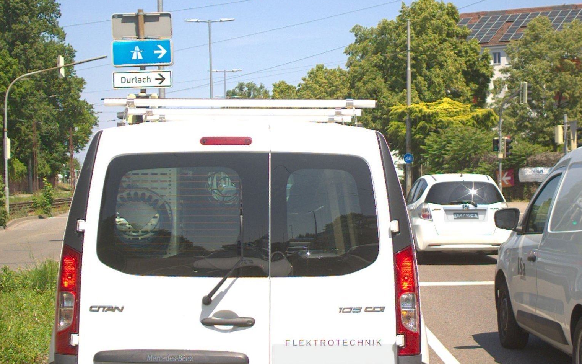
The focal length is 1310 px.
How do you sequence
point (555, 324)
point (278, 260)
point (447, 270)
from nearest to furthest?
point (278, 260) < point (555, 324) < point (447, 270)

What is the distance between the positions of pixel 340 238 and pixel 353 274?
451 millimetres

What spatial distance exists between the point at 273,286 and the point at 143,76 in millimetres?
21007

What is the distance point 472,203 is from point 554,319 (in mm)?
11310

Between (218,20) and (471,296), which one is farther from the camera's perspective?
(218,20)

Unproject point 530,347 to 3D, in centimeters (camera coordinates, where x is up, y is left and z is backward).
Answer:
(-139, -202, -1108)

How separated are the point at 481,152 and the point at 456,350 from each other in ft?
188

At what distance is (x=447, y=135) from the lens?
72209mm

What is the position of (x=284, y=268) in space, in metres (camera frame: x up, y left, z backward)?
(-0.37, 0.03, -5.63)

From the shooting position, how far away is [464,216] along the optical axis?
20.8 metres

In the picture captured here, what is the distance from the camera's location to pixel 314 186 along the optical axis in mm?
5705

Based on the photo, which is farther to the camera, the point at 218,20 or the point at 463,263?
the point at 218,20

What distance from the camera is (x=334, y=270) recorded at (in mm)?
6364

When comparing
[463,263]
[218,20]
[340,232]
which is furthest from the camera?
[218,20]

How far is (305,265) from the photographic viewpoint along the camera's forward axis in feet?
19.0

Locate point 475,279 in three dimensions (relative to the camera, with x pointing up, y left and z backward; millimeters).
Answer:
(-1366, -2613, -18517)

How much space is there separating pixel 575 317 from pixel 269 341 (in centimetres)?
402

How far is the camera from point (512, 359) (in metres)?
10.9

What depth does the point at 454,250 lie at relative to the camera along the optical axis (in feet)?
69.0

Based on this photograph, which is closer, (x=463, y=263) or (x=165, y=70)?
(x=463, y=263)

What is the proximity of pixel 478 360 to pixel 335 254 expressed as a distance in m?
5.57

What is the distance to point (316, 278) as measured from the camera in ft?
18.4

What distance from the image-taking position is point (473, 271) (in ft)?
66.1
